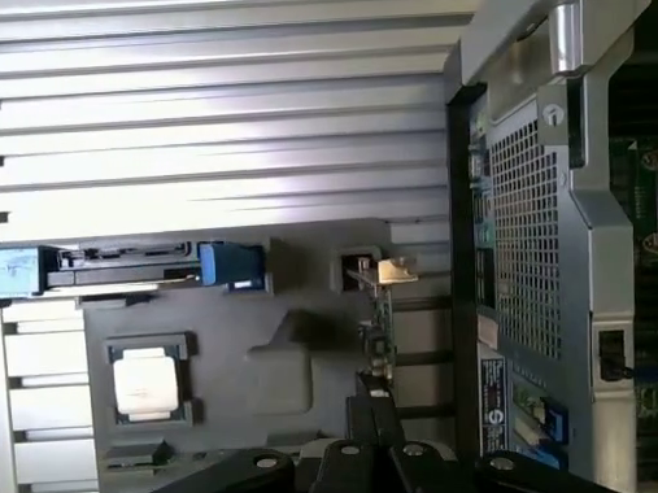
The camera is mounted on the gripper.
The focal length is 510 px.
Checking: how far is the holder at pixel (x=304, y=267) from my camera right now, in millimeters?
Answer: 348 millimeters
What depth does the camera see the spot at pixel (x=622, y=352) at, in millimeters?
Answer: 191 millimeters
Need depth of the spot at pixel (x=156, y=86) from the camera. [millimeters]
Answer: 355 millimeters
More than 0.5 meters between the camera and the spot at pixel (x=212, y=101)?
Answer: No
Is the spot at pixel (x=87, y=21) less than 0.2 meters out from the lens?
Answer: No
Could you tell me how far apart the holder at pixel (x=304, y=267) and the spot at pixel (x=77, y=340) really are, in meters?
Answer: 0.168 meters
